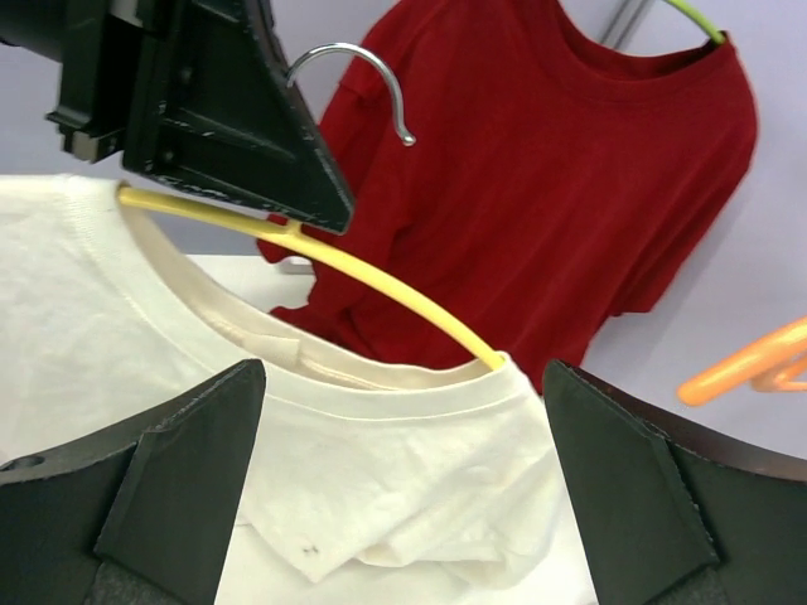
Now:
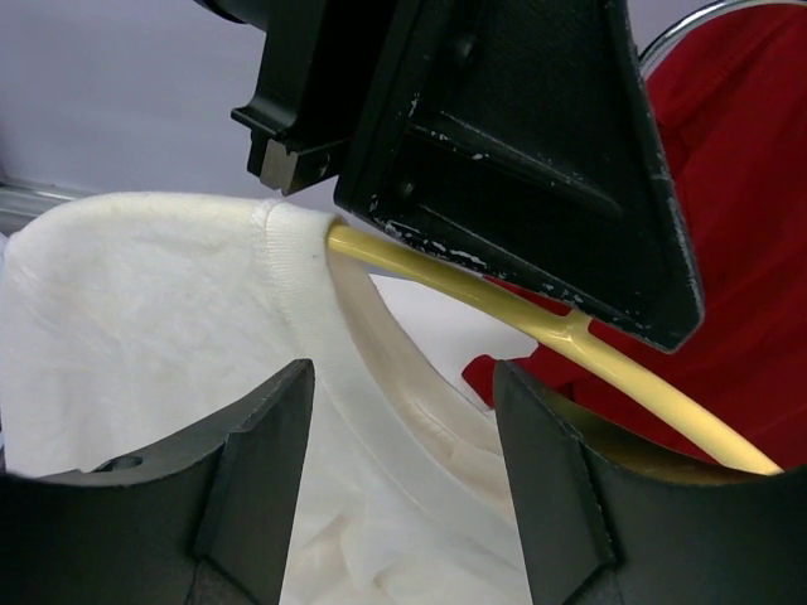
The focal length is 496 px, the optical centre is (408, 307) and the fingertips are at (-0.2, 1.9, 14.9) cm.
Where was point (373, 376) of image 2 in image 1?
[177, 297]
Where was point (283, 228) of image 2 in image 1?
[80, 193]
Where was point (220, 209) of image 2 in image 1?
[21, 185]
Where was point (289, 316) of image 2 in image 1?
[97, 259]
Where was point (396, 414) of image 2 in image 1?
[204, 323]
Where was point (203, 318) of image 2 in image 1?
[17, 275]
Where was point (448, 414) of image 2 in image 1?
[234, 315]
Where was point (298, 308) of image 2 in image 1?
[103, 251]
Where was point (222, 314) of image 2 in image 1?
[35, 268]
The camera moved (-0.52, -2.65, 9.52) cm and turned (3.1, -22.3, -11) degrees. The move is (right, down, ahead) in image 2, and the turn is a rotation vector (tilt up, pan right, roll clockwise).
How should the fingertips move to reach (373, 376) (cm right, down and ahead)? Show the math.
Same point in image 1: (177, 297)
Lens distortion: small
Without the rotation = (177, 297) rotated by (-3.1, 22.3, 11) degrees = (387, 301)
Disparity in y = 301 - 376 = -75 px
Pixels from centre = 301 - 307 = -6 px
Depth = (focal length * move down - pixels from centre * move ahead) / disparity = (496 * (-2.65) - (-6) * 9.52) / (-75) = (-1314.4 - (-57.12)) / (-75) = -1257.28 / (-75) = 16.8 cm
Right of the camera = (x - centre x) * depth / focal length = (373 - 408) * 16.8 / 496 = -1.2 cm
Down from the camera = (y - centre y) * depth / focal length = (376 - 307) * 16.8 / 496 = 2.3 cm
Offset = (right, down, depth) - fingertips = (-1.2, 2.3, 16.8) - (-0.2, 1.9, 14.9) = (-1.0, 0.4, 1.9) cm
Between the fingers? maybe
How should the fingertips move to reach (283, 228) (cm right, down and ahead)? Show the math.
Same point in image 1: (80, 193)
Lens distortion: too large to triangulate
Depth by eye ~ 14.3 cm
Right of the camera = (x - centre x) * depth / focal length = (283 - 408) * 14.3 / 496 = -3.6 cm
Down from the camera = (y - centre y) * depth / focal length = (228 - 307) * 14.3 / 496 = -2.3 cm
Offset = (right, down, depth) - fingertips = (-3.6, -2.3, 14.3) - (-0.2, 1.9, 14.9) = (-3.4, -4.2, -0.6) cm
Between the fingers? no
